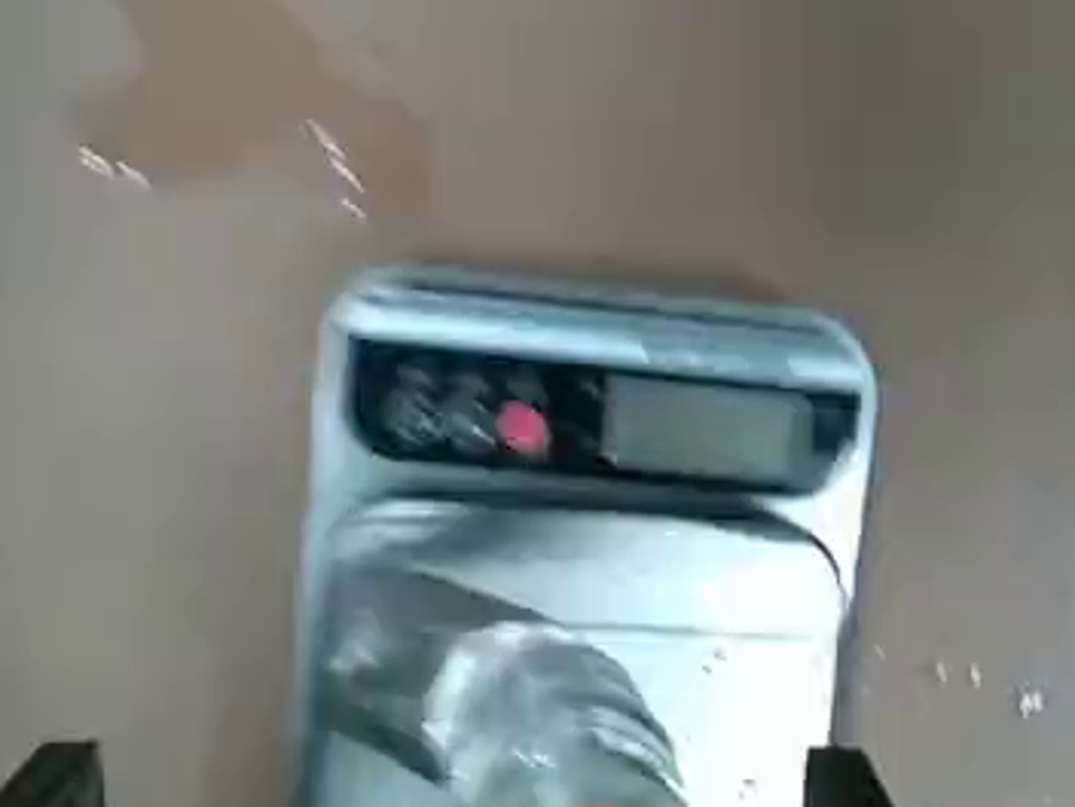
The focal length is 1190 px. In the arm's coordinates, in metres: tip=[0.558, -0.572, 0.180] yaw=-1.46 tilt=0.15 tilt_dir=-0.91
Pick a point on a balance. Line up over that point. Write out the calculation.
Balance: pixel (590, 493)
Going straight down, the gripper lands at: (426, 538)
Offset right in the picture ≈ 0.045 m
Offset up in the picture ≈ 0.012 m
Picture right, in the arm's axes = (cos(yaw), sin(yaw)) = (cos(-1.46), sin(-1.46)) = (0.111, -0.994)
Picture up, in the arm's axes = (-sin(yaw), cos(yaw)) = (0.994, 0.111)
Move = offset right · picture right + offset up · picture up = 0.045 · (0.111, -0.994) + 0.012 · (0.994, 0.111) = (0.017, -0.043) m
Target = tip + move = (0.558, -0.572) + (0.017, -0.043) = (0.575, -0.615) m
Length of the move = √(0.017² + (-0.043)²) = 0.046 m
Lined up already (within 0.02 m)? 0.046 ≥ 0.02, so no
